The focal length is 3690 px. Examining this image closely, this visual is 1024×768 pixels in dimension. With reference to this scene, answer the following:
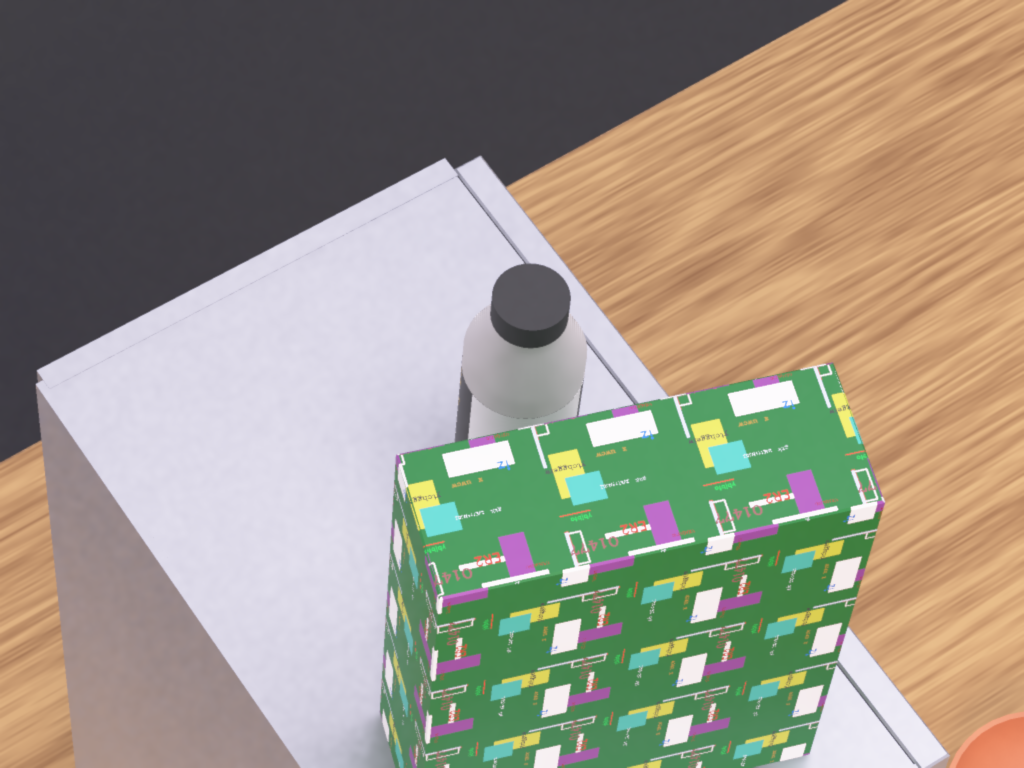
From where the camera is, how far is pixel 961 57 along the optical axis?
232.2 centimetres

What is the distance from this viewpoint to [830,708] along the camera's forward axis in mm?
1454

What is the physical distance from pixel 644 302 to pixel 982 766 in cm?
35.7

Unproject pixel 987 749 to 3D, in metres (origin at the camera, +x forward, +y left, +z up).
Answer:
(2.055, -0.265, -0.203)

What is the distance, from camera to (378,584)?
1.470 meters

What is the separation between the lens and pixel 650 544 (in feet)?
4.110

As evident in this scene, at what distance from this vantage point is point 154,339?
4.995ft

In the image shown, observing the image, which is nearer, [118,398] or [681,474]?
[681,474]

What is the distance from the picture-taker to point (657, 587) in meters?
1.276

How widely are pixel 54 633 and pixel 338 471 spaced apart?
0.623 meters

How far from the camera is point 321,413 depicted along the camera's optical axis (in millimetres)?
1509

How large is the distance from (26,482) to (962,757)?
0.557 m

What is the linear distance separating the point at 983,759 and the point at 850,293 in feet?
1.051

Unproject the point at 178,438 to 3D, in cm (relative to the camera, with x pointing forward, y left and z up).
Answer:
(149.9, 13.5, -2.2)

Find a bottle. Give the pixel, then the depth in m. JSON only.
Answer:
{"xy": [521, 356], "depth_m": 1.405}

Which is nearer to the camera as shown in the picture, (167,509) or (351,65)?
(167,509)

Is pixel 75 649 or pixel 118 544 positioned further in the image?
pixel 75 649

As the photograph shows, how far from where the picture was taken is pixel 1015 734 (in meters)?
2.058
